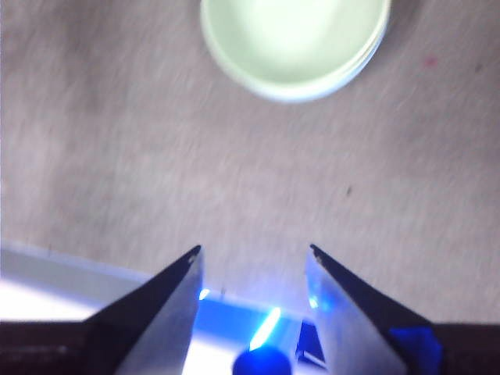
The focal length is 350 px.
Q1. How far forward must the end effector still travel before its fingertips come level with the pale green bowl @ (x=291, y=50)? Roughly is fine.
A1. 25 cm

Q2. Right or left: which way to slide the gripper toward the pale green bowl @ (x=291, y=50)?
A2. right

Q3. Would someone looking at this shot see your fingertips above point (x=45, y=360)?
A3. yes

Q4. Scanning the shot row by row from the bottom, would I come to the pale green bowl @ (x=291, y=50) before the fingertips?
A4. no

